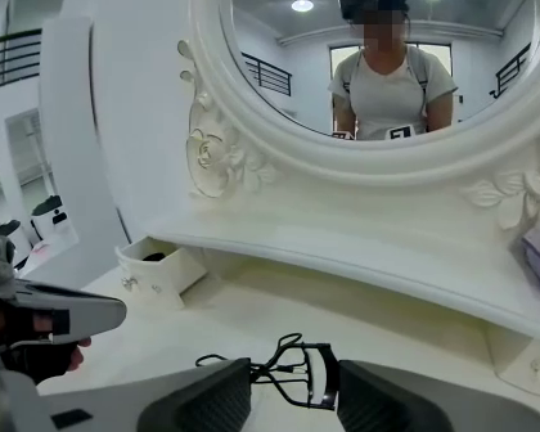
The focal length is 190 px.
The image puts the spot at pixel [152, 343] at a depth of 7.3 inches.
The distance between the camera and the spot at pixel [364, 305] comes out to 8.0 inches.
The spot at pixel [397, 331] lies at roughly 6.2 inches from the camera.
